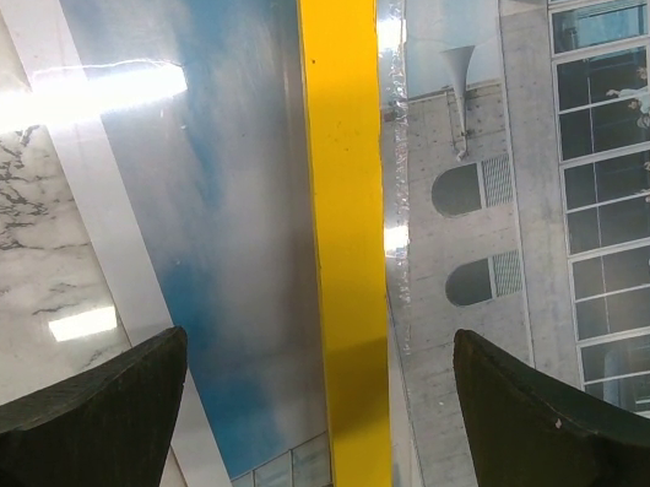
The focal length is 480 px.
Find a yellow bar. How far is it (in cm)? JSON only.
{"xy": [335, 9], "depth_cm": 12.6}
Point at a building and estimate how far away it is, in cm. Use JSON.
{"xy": [573, 243], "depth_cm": 18.5}
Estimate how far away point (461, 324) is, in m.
0.184
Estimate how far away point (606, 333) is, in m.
0.203
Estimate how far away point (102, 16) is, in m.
0.133
